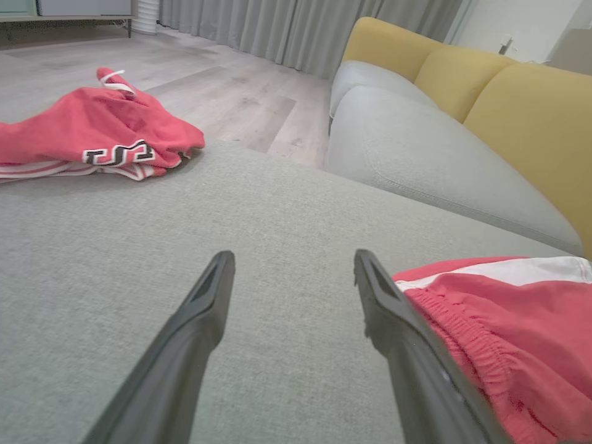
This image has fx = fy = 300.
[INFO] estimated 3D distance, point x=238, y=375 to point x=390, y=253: 19 centimeters
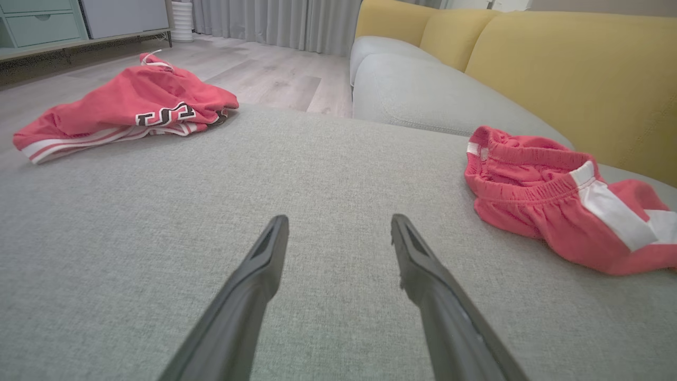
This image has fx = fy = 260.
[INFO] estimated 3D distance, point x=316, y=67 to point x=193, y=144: 258 centimeters
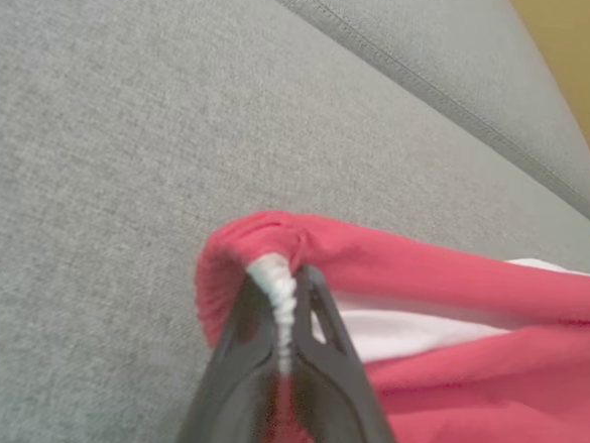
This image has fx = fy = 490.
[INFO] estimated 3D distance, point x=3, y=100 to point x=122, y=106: 3 centimeters
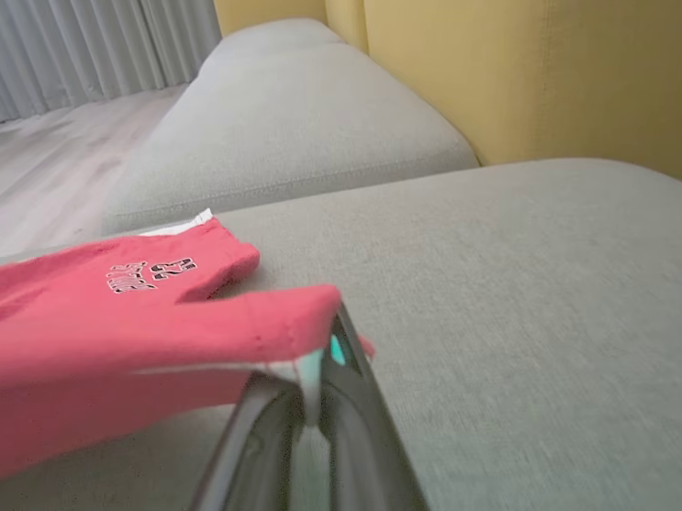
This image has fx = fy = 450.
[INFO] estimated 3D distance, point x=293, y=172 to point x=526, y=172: 29 centimeters
